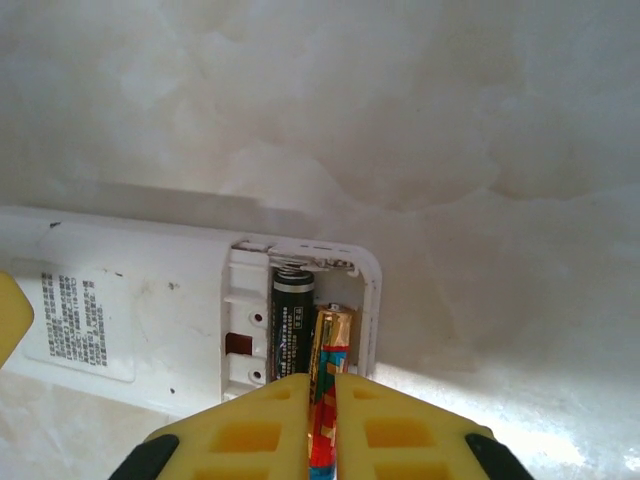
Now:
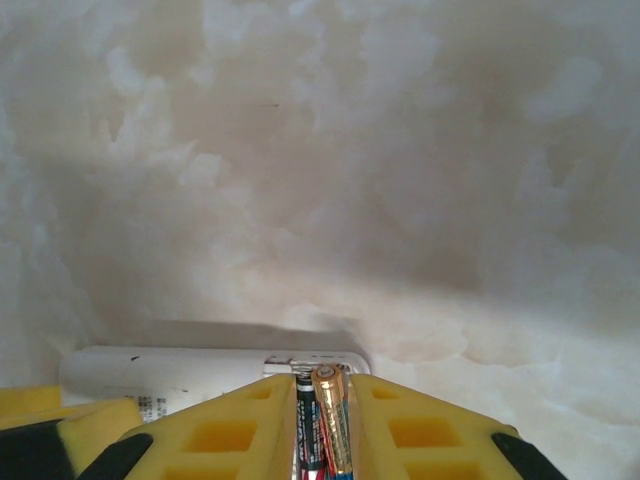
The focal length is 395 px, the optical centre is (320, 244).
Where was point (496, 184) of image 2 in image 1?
out of view
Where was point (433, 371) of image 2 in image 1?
[448, 218]
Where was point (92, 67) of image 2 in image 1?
out of view
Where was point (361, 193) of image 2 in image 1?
out of view
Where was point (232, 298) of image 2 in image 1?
[172, 150]
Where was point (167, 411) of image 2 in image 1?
[100, 297]
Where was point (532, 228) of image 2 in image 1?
out of view
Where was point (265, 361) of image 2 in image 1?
[216, 224]
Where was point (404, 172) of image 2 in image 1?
out of view
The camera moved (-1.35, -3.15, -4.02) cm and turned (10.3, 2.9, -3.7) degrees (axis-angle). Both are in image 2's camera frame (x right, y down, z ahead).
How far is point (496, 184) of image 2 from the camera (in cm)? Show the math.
Match in image 1: out of view, so can't triangulate
Depth by eye ≈ 13.1 cm
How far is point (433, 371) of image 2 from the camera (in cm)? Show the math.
Match in image 1: (448, 218)
Lens distortion: small
Corrected for the turn = (448, 218) rotated by (-10.3, -2.9, 3.7) degrees = (426, 297)
Parallax in y = 297 - 371 = -74 px
Pixels from centre = 297 - 244 = 53 px
Depth = (focal length * move down - pixels from centre * move ahead) / parallax = (395 * (-3.15) - 53 * (-4.02)) / (-74) = (-1244.25 - (-213.06)) / (-74) = -1031.19 / (-74) = 13.9 cm
